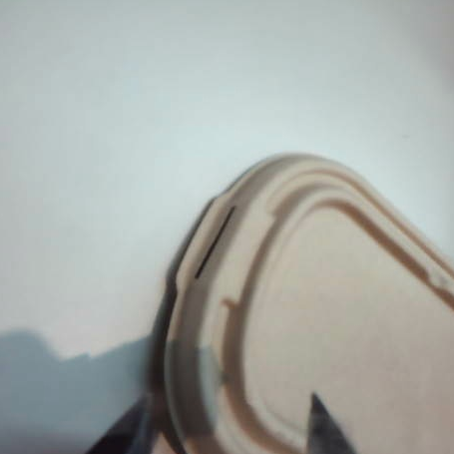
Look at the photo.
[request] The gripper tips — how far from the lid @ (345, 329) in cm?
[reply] 7.6 cm.
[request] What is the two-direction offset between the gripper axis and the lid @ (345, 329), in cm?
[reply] Right 3.4 cm, down 3.1 cm.
